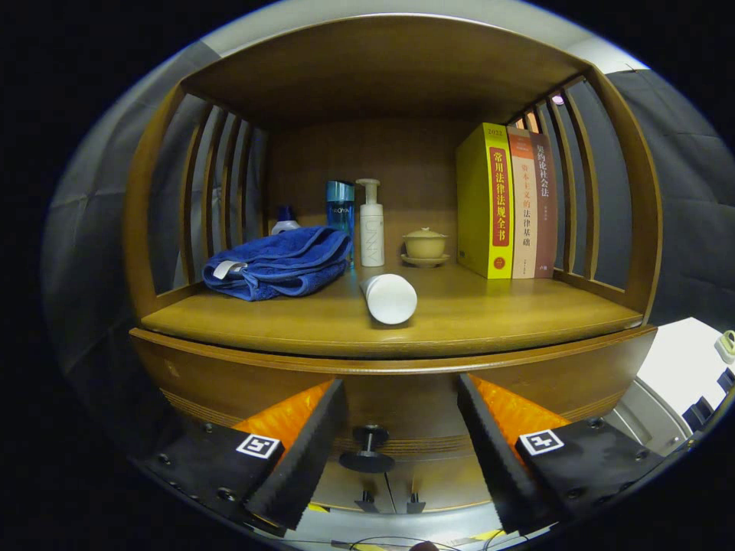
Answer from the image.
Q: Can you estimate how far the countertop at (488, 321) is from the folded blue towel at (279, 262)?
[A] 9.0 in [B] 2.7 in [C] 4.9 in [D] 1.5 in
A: [A]
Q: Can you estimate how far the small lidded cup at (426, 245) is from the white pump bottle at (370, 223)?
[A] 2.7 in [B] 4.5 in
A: [B]
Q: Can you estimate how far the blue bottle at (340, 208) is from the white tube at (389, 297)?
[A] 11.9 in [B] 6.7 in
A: [A]
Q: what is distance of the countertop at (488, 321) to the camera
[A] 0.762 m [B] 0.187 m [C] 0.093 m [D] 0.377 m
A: [B]
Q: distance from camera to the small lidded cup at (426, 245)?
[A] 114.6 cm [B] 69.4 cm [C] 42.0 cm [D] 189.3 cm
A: [C]
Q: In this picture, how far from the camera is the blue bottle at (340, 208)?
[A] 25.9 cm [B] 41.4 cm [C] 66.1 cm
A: [B]
